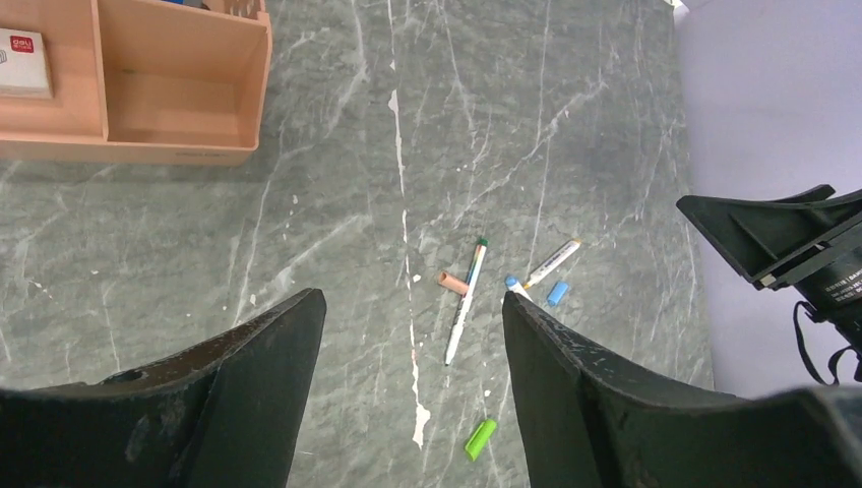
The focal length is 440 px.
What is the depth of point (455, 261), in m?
0.433
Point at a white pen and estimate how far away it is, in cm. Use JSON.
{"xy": [572, 244], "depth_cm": 53.1}
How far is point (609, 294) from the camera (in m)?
0.580
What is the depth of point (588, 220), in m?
0.567
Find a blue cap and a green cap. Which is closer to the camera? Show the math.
Blue cap: at (561, 287), depth ≈ 51.3 cm
Green cap: at (483, 432), depth ≈ 42.3 cm
Depths: 42.3 < 51.3
Closer to the camera: green cap
